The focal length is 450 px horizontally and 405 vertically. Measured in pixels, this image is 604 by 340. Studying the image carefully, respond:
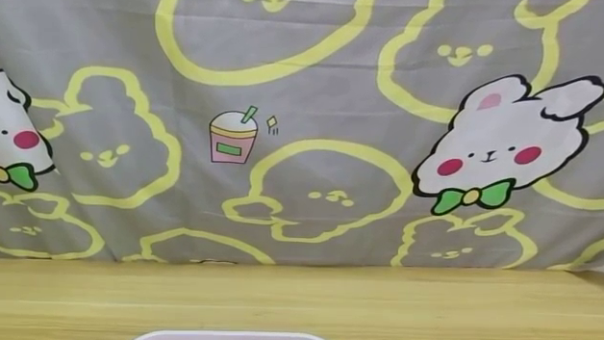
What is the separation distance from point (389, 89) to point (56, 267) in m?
0.526

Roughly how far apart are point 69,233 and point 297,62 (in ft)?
1.323

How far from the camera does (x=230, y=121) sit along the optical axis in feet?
1.661

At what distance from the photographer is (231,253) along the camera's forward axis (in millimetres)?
645

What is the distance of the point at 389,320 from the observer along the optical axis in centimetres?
58.8

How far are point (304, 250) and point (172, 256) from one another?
0.196 metres

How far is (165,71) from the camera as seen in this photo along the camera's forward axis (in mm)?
470

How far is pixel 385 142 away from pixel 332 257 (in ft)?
0.687

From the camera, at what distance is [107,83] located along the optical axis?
0.473m

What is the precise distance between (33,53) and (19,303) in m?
0.364

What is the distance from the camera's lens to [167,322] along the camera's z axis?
546 mm

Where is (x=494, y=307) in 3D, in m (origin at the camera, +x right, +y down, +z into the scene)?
(0.254, 0.205, 0.630)

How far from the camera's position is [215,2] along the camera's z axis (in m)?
0.449

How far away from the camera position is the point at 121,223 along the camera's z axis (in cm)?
58.1

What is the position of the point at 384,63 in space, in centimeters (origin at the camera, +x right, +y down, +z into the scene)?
(7.9, -11.5, 50.1)

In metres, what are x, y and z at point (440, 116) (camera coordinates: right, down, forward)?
(0.149, -0.061, 0.551)

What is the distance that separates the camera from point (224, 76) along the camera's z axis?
1.564 feet

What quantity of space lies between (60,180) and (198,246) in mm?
215
